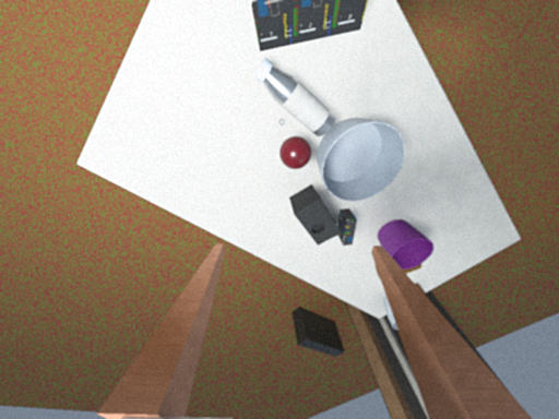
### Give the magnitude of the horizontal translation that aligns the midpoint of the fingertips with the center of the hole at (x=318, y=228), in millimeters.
approximately 201 mm

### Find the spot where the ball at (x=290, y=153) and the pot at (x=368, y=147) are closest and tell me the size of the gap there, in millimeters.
approximately 15 mm

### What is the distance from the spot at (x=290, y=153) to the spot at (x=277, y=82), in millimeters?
approximately 102 mm

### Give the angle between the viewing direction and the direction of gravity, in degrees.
approximately 36 deg

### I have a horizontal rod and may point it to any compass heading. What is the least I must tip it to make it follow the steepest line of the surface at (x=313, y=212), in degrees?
approximately 1 deg

